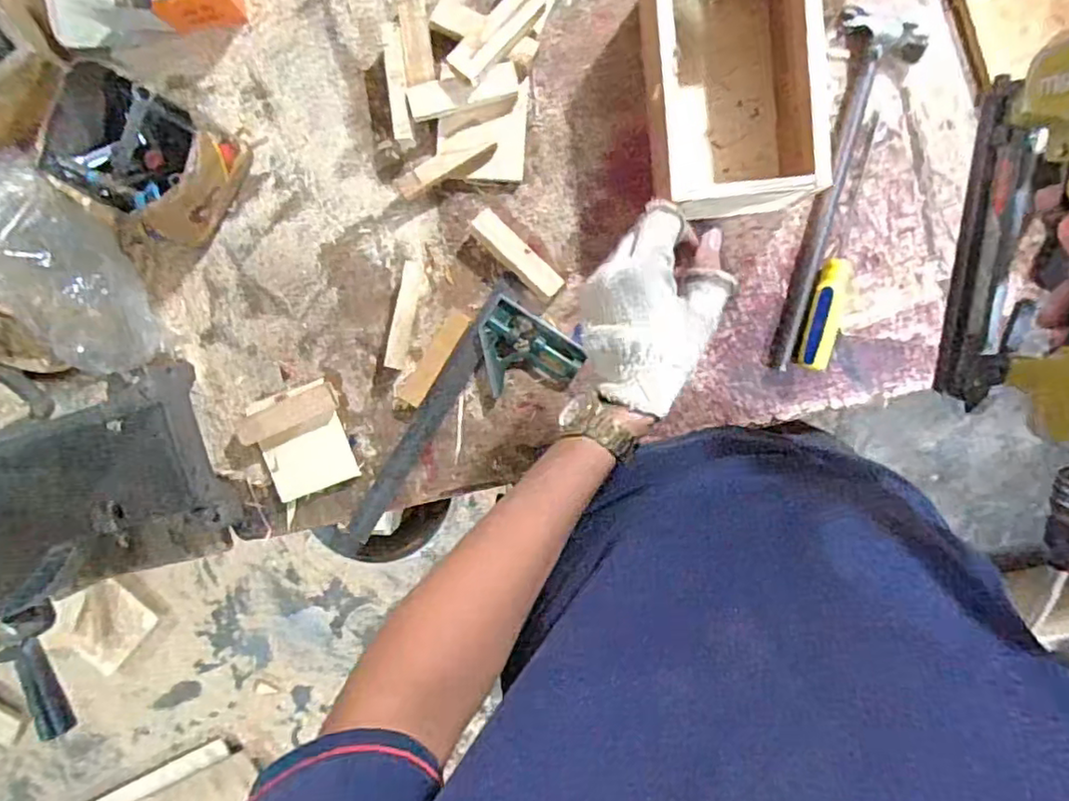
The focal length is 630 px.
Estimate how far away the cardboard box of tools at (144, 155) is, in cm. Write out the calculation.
Opposite edges: (51, 107), (230, 211)
True span ≈ 17.8 cm
Span in the image = √((230 - 51)² + (211 - 107)²) = 207 px
Distance = focal length · true span / span in the image = 630 · 17.8 / 207 = 54.2 cm
